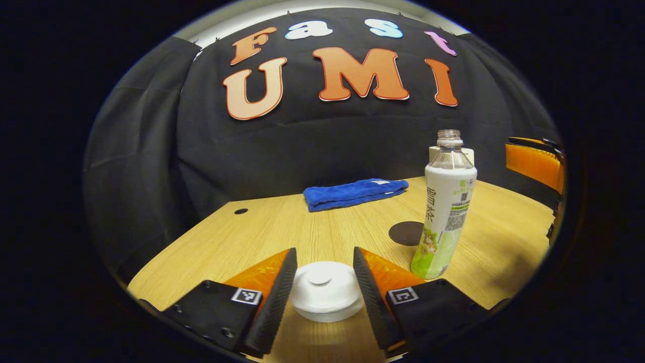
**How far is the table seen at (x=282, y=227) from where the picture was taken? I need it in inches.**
about 17.6 inches

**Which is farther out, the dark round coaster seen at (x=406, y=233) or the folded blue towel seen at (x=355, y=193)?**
the folded blue towel

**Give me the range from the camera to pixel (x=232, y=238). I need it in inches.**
about 14.9 inches

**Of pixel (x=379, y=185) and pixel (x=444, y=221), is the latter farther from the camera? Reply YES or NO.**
NO

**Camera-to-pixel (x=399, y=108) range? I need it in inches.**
about 21.1 inches

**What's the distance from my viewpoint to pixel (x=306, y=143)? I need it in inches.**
about 25.5 inches

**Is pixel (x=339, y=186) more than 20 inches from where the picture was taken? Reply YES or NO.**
YES

